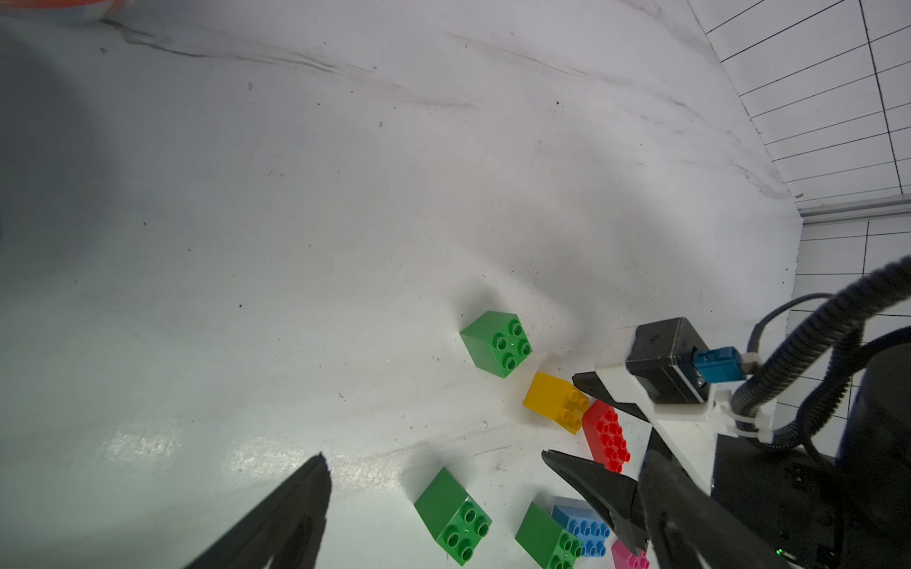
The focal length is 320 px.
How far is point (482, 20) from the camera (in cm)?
25.4
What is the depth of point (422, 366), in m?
0.234
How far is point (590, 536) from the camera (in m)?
0.309
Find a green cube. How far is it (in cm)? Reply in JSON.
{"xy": [457, 522], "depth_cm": 20.7}
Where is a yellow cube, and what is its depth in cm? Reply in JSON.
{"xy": [555, 399], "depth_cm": 26.3}
